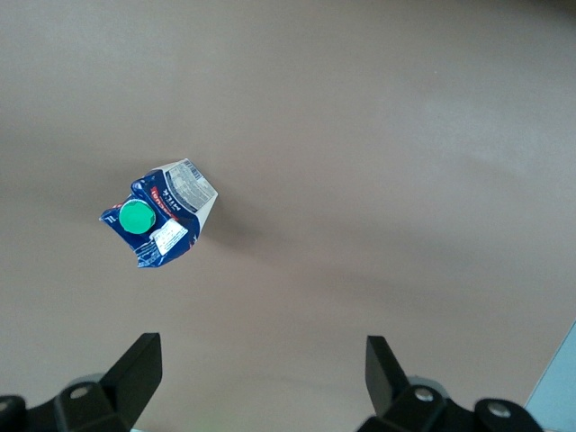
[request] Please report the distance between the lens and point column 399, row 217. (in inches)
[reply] The z-distance from the camera to point column 399, row 217 is 21.8 in.
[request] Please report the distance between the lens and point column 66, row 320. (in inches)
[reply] The z-distance from the camera to point column 66, row 320 is 22.5 in.
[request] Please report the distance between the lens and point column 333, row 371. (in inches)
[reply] The z-distance from the camera to point column 333, row 371 is 24.5 in.
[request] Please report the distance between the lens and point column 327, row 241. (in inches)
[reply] The z-distance from the camera to point column 327, row 241 is 22.0 in.
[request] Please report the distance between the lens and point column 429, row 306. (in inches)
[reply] The z-distance from the camera to point column 429, row 306 is 23.6 in.
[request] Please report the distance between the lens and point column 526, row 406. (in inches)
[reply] The z-distance from the camera to point column 526, row 406 is 26.0 in.
